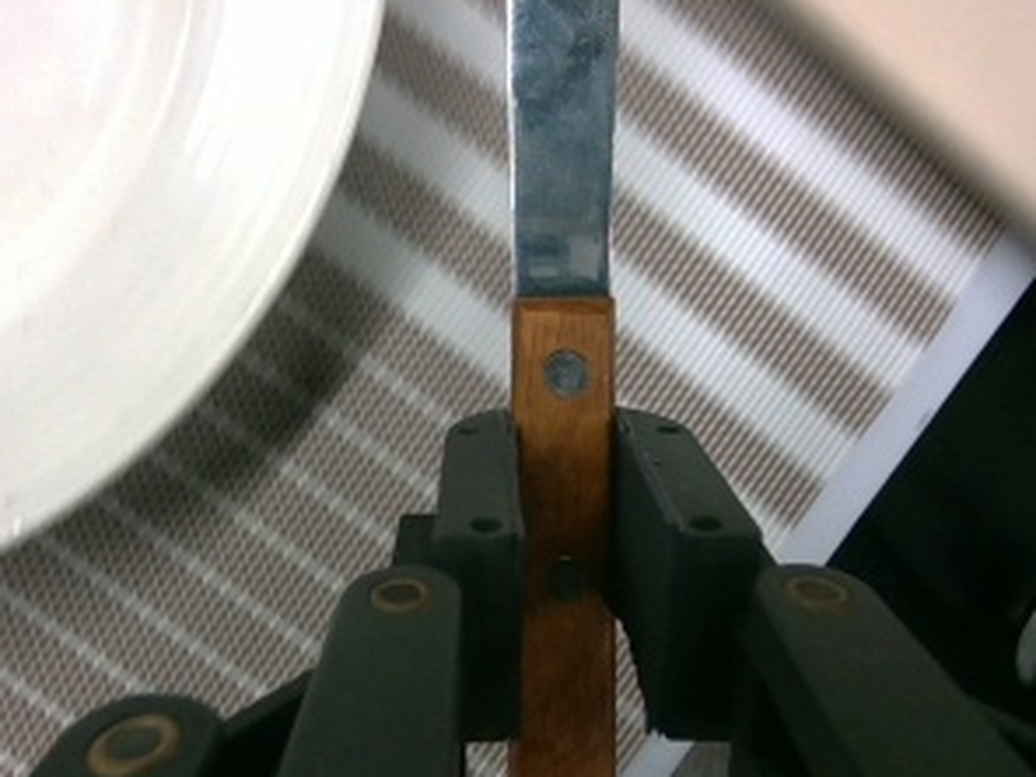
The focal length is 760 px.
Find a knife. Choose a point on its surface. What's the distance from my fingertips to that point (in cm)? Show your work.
Where the fingertips would meet: at (565, 471), depth ≈ 11.4 cm
Knife: at (579, 418), depth ≈ 8.8 cm
Ahead = object depth - fingertip depth = 8.8 - 11.4 = -2.6 cm
Right of the fingertips ≈ -0.1 cm
Down from the fingertips ≈ -0.8 cm
Total distance = sqrt(ahead^2 + right^2 + down^2) = sqrt((-2.6)^2 + (-0.1)^2 + (-0.8)^2) = 2.7 cm
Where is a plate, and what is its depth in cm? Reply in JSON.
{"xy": [50, 166], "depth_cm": 13.7}
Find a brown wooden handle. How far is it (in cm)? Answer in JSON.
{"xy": [565, 771], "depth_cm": 8.9}
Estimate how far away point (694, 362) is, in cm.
15.3
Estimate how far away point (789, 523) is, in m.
0.155
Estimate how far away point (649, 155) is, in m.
0.151
